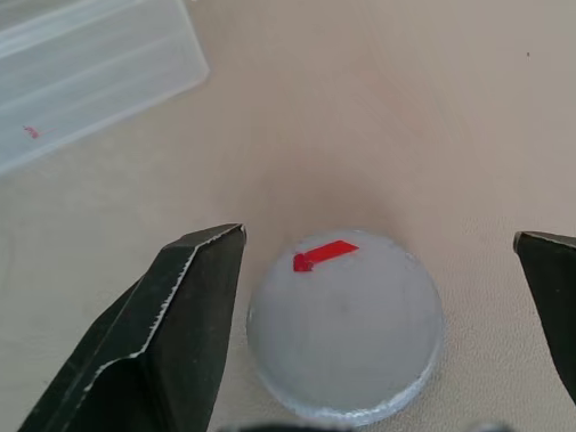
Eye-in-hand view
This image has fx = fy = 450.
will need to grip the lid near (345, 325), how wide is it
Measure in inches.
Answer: 1.8
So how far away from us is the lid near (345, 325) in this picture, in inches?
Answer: 4.0
